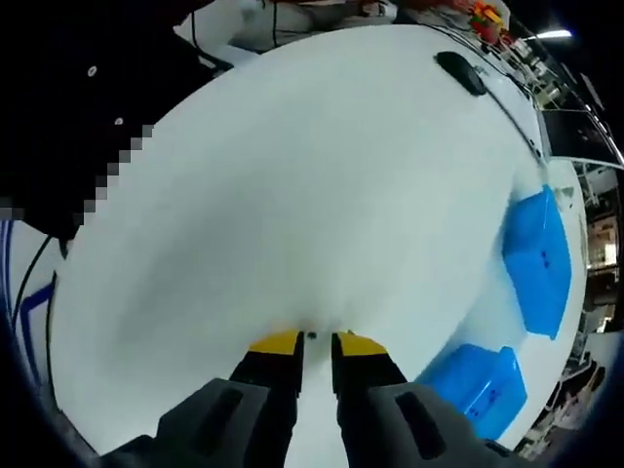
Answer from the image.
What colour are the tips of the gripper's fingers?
Yellow.
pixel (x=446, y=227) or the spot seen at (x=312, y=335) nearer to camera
the spot seen at (x=312, y=335)
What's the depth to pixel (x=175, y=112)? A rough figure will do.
0.14 m
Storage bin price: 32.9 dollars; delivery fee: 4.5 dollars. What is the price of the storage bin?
32.9 dollars
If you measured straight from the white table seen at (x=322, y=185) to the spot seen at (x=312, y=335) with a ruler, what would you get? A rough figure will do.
0.10 m
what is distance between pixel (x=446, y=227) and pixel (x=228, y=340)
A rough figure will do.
0.18 m
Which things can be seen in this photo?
A white table, two blue bins, a black computer mouse, a tiny dark object and a gripper are in view.
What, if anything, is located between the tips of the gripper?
A tiny dark object is between the gripper's tips.
